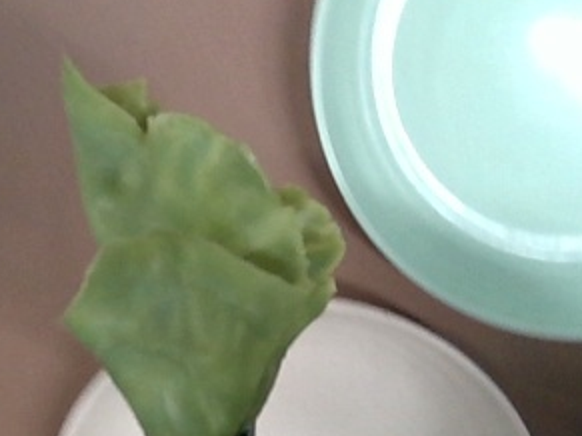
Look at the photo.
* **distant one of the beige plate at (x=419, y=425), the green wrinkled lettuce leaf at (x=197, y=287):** the beige plate
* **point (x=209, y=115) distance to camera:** 29.3 centimeters
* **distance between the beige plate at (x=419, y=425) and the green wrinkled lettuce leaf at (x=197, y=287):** 21.7 centimeters
